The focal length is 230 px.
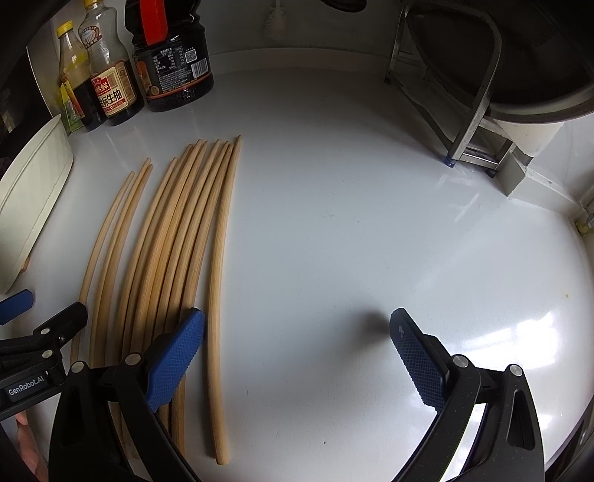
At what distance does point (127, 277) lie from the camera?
0.117 metres

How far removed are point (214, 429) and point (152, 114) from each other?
0.353m

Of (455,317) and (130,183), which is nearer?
(455,317)

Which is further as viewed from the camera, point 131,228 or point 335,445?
point 131,228

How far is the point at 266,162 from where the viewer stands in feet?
0.550

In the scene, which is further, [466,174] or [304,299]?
[466,174]

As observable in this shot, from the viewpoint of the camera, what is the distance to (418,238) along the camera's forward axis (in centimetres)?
14.0

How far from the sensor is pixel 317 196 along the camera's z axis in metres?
0.153

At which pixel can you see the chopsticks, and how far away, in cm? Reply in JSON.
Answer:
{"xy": [178, 237], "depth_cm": 13.0}

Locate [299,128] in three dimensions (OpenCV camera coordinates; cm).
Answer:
(0.1, -11.7, 19.2)

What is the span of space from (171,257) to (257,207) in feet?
0.213

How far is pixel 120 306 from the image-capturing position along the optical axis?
0.108 metres

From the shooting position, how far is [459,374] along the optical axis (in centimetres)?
5.6

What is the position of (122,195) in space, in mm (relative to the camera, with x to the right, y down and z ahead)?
(-157, -50, 154)

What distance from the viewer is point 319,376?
10.3cm

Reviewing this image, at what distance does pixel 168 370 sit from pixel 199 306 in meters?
0.051

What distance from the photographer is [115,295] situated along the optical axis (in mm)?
116

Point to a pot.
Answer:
(526,77)

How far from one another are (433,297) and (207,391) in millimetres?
140
